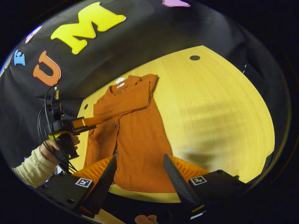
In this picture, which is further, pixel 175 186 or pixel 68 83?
pixel 68 83

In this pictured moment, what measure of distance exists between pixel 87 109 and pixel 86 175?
715mm

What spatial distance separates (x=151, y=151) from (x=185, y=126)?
127 millimetres

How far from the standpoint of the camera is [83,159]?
0.400m

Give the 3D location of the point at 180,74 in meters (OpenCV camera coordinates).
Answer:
(0.136, -0.183, 0.388)

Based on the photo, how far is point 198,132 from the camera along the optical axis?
0.810 feet

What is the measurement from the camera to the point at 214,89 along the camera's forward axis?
27.6 cm

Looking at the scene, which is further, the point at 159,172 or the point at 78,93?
the point at 78,93

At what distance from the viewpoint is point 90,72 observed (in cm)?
52.5

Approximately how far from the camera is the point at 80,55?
373 millimetres

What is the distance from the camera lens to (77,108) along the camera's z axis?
82.1 cm

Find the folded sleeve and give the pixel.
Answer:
[126,101]

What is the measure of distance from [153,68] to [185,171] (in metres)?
0.533

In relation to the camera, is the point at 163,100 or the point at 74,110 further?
the point at 74,110

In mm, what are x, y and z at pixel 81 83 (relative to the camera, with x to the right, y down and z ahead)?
(-496, -245, 591)

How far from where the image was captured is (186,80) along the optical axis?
0.356m

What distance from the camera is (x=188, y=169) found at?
93 mm

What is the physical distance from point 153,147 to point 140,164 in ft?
0.247
